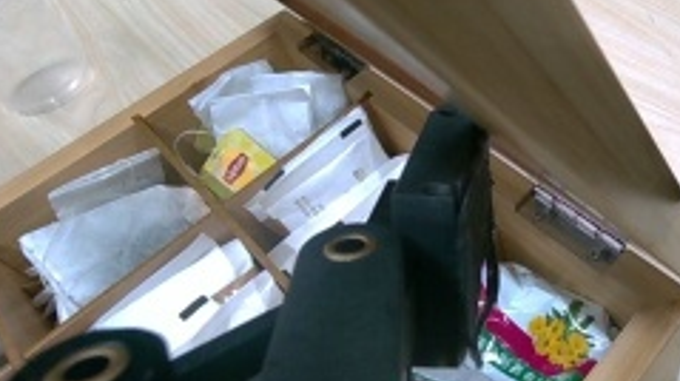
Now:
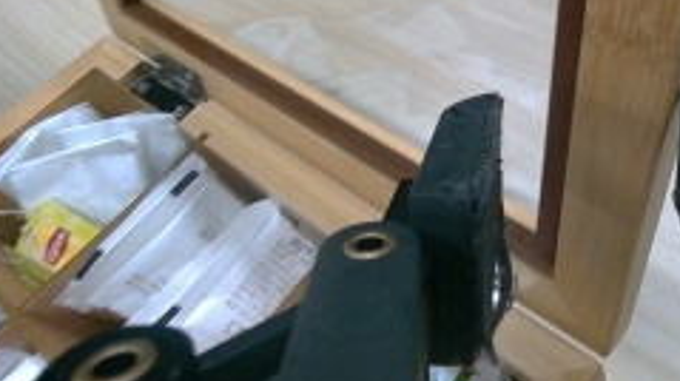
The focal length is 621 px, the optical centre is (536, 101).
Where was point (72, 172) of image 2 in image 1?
[256, 110]
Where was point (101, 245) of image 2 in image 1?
[283, 168]
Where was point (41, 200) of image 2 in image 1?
[230, 129]
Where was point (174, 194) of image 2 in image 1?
[342, 136]
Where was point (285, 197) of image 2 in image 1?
hidden
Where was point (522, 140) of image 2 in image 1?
hidden
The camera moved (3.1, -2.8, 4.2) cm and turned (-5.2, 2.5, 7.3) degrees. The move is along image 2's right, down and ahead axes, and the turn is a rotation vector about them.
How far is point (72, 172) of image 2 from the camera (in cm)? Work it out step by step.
Match in image 1: (256, 110)
Lens distortion: small
Corrected for the turn = (256, 110) rotated by (5.2, -2.5, -7.3) degrees = (223, 91)
Disparity in x = 223 - 72 = 151 px
Pixels from centre = 223 - 536 = -313 px
Depth = (focal length · move right - pixels from centre · move ahead) / disparity = (621 · 3.1 - (-313) · 4.2) / 151 = (1925.1 - (-1314.6)) / 151 = 3239.7 / 151 = 21.5 cm
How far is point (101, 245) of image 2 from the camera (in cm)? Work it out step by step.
Match in image 1: (283, 168)
Lens distortion: small
Corrected for the turn = (283, 168) rotated by (5.2, -2.5, -7.3) degrees = (260, 146)
Disparity in x = 260 - 101 = 159 px
Pixels from centre = 260 - 536 = -276 px
Depth = (focal length · move right - pixels from centre · move ahead) / disparity = (621 · 3.1 - (-276) · 4.2) / 159 = (1925.1 - (-1159.2)) / 159 = 3084.3 / 159 = 19.4 cm
